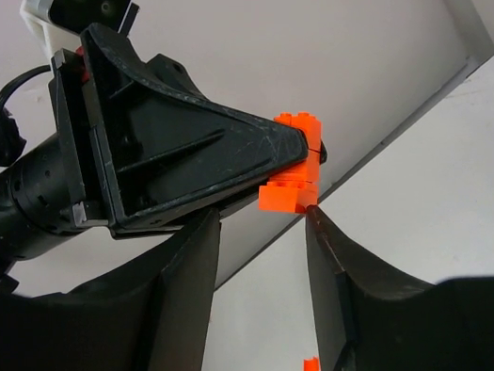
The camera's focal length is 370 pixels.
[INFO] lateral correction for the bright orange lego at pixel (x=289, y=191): right
